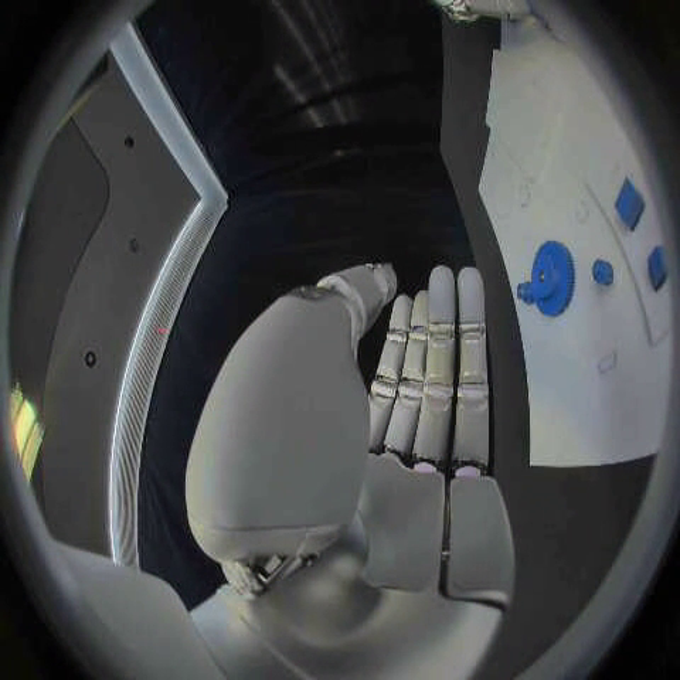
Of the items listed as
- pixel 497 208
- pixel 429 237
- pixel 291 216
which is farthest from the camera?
pixel 291 216

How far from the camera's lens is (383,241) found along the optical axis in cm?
79.9

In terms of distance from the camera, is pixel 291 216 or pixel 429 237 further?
pixel 291 216

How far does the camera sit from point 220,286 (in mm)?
1051

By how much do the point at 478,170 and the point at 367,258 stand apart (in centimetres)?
53.8

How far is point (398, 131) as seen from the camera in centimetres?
82.2

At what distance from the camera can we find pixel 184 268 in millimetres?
1163

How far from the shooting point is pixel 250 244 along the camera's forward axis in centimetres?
108.1

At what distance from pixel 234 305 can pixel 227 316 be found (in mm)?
65

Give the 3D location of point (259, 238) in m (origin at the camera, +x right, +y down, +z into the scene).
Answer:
(-0.514, -0.511, 1.064)

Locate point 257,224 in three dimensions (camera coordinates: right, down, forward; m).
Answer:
(-0.577, -0.631, 1.128)

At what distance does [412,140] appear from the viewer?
0.838 metres

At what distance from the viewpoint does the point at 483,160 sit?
0.813ft

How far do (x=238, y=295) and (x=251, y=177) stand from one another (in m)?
0.928

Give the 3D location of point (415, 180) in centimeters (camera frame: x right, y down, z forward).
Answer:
(39.6, -69.7, 85.5)

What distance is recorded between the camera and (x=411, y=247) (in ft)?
2.461

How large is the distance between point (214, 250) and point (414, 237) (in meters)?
1.400

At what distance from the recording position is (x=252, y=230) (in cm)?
112.3

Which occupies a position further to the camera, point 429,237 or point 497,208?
point 429,237

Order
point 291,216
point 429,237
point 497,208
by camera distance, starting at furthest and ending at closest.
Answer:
point 291,216 > point 429,237 > point 497,208

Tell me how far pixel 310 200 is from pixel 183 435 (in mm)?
1330

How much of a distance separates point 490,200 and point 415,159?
0.945 m
